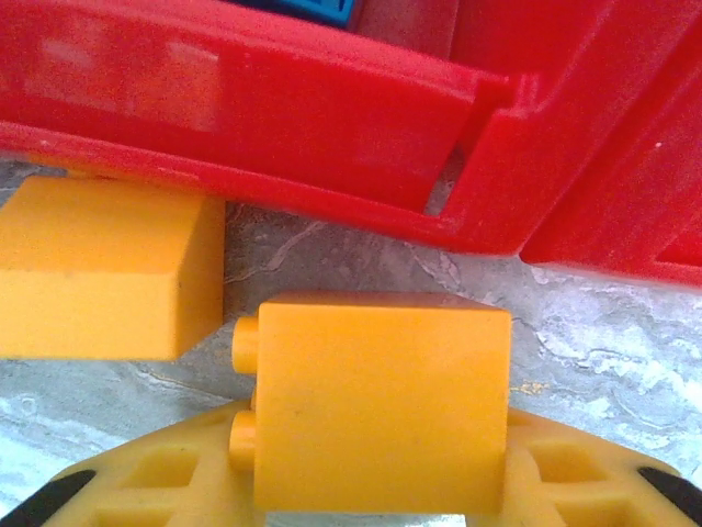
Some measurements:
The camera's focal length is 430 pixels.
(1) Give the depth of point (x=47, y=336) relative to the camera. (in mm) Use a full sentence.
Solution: Looking through the camera, point (x=47, y=336) is about 61 millimetres away.
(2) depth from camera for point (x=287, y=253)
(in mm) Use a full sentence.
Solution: Point (x=287, y=253) appears at a camera distance of 95 millimetres.
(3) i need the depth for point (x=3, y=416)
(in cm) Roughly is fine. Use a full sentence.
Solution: The depth of point (x=3, y=416) is 9 centimetres.
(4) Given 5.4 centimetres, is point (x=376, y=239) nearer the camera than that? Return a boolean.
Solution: False
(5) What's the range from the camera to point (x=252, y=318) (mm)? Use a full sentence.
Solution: The camera sees point (x=252, y=318) at a depth of 66 millimetres.
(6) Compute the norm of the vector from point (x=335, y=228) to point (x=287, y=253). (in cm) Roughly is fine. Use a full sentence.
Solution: The distance of point (x=335, y=228) from point (x=287, y=253) is about 1 centimetre.
